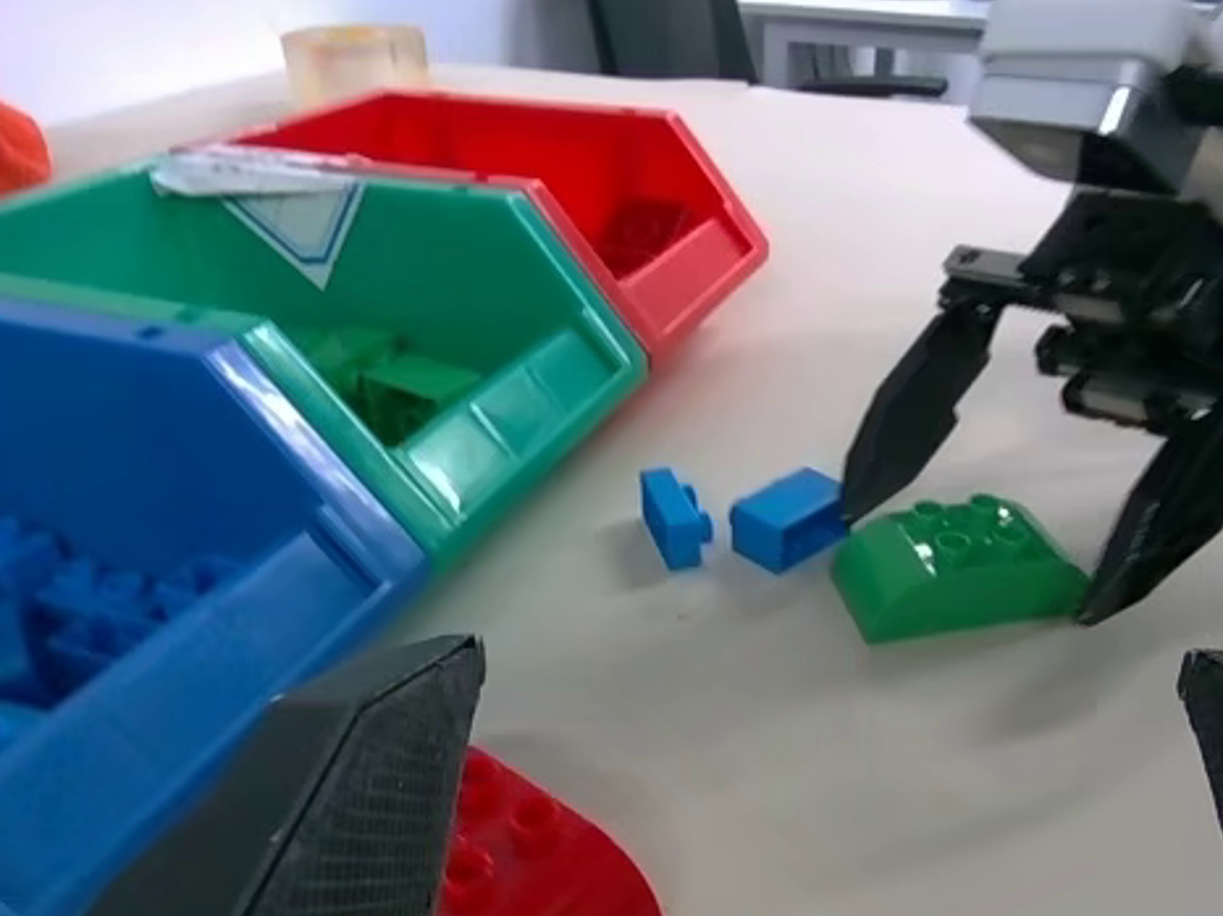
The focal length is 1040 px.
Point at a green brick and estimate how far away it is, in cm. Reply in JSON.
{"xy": [932, 568], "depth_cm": 23.6}
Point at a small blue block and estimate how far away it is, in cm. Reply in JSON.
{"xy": [788, 523], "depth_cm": 26.0}
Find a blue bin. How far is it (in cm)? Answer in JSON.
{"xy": [150, 549], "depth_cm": 23.0}
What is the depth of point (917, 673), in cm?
23.5
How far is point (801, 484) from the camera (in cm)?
27.4
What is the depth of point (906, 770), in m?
0.210
